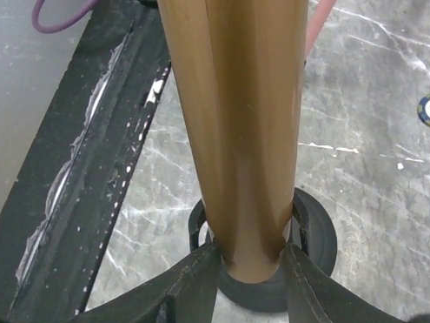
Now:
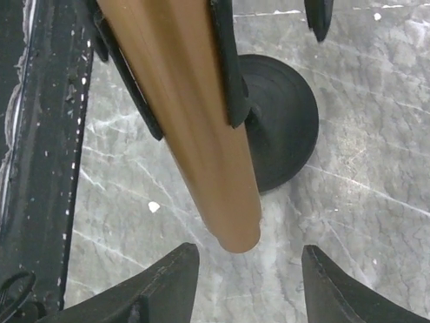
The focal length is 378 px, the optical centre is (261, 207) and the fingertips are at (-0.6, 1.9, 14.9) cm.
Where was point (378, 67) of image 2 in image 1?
[395, 211]
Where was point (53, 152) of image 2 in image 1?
[85, 229]
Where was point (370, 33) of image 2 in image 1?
[392, 180]
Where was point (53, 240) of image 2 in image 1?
[65, 314]
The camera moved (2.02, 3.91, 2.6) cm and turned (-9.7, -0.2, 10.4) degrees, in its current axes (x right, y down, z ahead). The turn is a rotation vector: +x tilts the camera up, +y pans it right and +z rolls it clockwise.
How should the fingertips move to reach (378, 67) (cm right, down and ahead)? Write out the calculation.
Same point in image 1: (395, 211)
Lens distortion: small
With the camera's turn undone = (395, 211) rotated by (9.7, 0.2, -10.4) degrees = (392, 122)
Disparity in y = 122 - 67 = 55 px
Pixels from centre = 122 - 207 = -85 px
Depth = (focal length * move down - pixels from centre * move ahead) / disparity = (378 * 3.91 - (-85) * 2.6) / 55 = (1477.98 - (-221)) / 55 = 1698.98 / 55 = 30.9 cm
Right of the camera = (x - centre x) * depth / focal length = (378 - 261) * 30.9 / 378 = 9.6 cm
Down from the camera = (y - centre y) * depth / focal length = (67 - 207) * 30.9 / 378 = -11.4 cm
Offset = (right, down, depth) - fingertips = (9.6, -11.4, 30.9) - (-0.6, 1.9, 14.9) = (10.2, -13.3, 16.0) cm
If I closed now, would that point be between the fingertips? no
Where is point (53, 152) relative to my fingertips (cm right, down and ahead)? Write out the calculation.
Same point in image 1: (85, 229)
Lens distortion: small
With the camera's turn undone = (85, 229) rotated by (9.7, 0.2, -10.4) degrees = (88, 196)
Disparity in y = 196 - 152 = 44 px
Pixels from centre = 196 - 207 = -11 px
Depth = (focal length * move down - pixels from centre * move ahead) / disparity = (378 * 3.91 - (-11) * 2.6) / 44 = (1477.98 - (-28.6)) / 44 = 1506.58 / 44 = 34.2 cm
Right of the camera = (x - centre x) * depth / focal length = (53 - 261) * 34.2 / 378 = -18.8 cm
Down from the camera = (y - centre y) * depth / focal length = (152 - 207) * 34.2 / 378 = -5.0 cm
Offset = (right, down, depth) - fingertips = (-18.8, -5.0, 34.2) - (-0.6, 1.9, 14.9) = (-18.2, -6.9, 19.3) cm
If I closed now, would that point be between the fingertips? no
